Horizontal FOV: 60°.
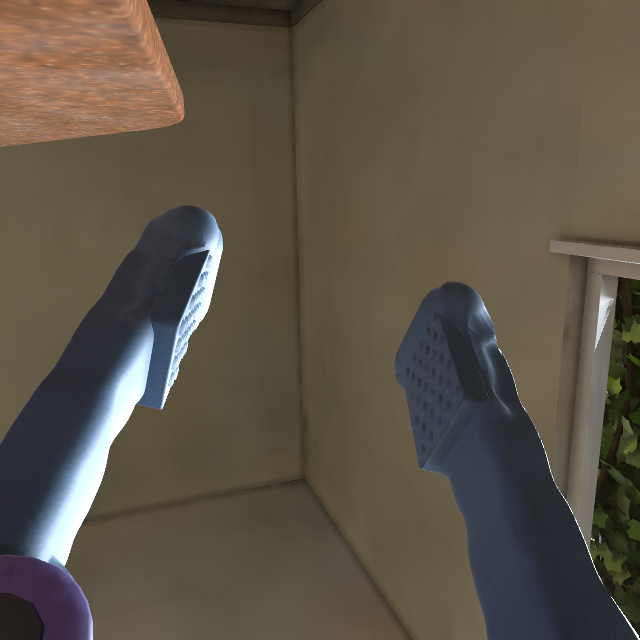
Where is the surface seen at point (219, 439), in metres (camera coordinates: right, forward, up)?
(-0.551, 3.043, -0.655)

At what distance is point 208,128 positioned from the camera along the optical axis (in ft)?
8.803

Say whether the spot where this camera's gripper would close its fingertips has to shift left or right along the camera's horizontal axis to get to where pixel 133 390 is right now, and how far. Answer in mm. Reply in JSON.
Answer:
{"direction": "left", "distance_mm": 30}

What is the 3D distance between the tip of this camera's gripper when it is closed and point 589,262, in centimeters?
121.1

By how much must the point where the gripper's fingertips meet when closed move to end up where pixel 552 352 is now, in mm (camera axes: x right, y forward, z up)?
(526, 1117, -78)

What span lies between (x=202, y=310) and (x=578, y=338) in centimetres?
125.9

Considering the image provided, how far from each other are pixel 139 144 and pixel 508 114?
1848mm

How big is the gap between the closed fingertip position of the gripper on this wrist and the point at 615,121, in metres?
1.122

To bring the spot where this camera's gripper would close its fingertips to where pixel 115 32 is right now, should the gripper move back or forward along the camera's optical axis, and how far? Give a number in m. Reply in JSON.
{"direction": "forward", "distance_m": 0.074}

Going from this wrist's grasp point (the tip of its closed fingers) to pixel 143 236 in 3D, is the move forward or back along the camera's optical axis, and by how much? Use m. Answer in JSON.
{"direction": "back", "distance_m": 0.021}

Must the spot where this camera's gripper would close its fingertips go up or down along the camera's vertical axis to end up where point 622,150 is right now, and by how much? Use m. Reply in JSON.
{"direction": "up", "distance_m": 0.310}

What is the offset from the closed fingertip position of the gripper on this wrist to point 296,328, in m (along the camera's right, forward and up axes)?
(-0.128, 2.923, -0.052)

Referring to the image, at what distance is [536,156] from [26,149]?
7.153ft

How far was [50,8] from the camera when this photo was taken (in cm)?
18.1

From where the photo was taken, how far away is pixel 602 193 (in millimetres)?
1083

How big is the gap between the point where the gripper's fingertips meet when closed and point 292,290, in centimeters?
287.6

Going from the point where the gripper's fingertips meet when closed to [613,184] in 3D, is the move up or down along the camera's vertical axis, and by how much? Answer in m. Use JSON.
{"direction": "up", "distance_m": 0.253}

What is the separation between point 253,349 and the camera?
300.0 cm

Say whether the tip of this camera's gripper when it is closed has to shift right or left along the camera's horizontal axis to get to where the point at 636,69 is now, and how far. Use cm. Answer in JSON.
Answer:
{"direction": "right", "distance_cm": 56.5}

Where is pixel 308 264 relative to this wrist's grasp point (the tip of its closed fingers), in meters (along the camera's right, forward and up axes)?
(-0.057, 2.696, 0.278)
